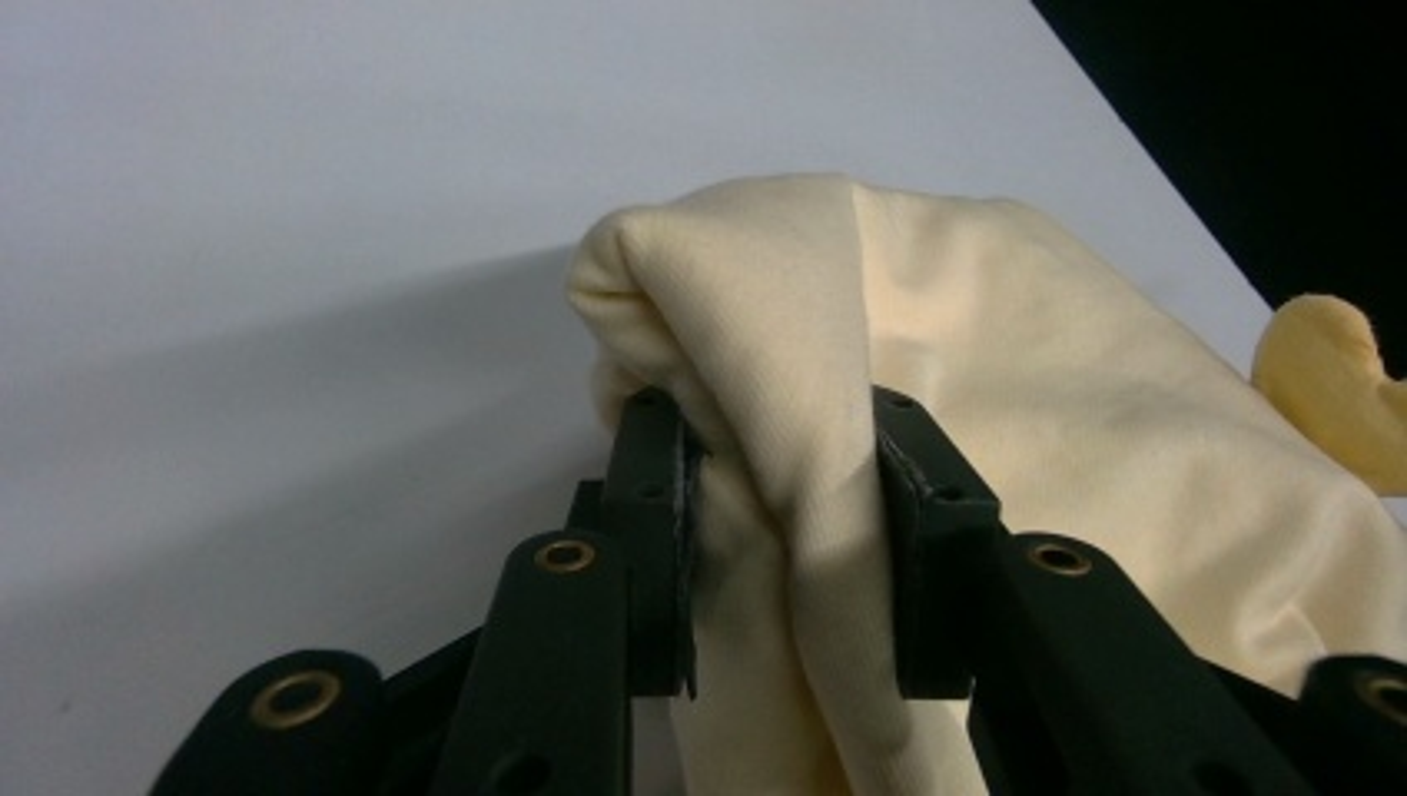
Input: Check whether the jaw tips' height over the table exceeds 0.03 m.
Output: Yep.
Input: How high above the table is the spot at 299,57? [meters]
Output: 0.000 m.
